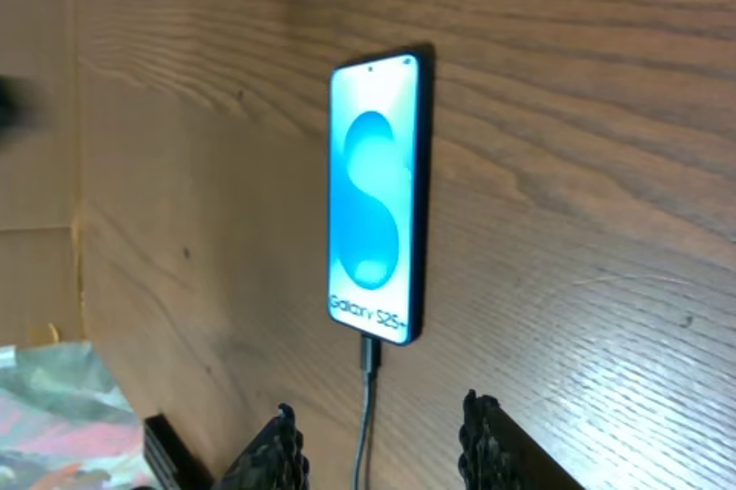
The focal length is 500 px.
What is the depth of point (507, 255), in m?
0.233
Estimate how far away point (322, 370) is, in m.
0.353
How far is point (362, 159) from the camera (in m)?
0.288
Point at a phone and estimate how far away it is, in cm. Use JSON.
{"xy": [382, 81], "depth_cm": 26.7}
